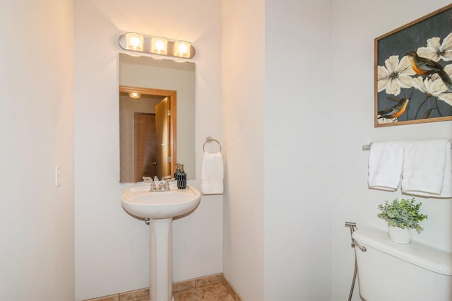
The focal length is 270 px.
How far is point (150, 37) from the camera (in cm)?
201.3
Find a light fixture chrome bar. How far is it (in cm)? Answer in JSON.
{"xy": [169, 47], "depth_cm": 204.4}
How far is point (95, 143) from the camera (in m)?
1.89
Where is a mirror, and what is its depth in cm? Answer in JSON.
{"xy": [156, 117], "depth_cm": 205.3}
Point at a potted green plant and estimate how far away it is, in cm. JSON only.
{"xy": [402, 218], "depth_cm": 127.7}
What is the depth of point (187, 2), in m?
2.12
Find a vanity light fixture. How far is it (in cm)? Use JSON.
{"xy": [156, 45], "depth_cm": 200.3}
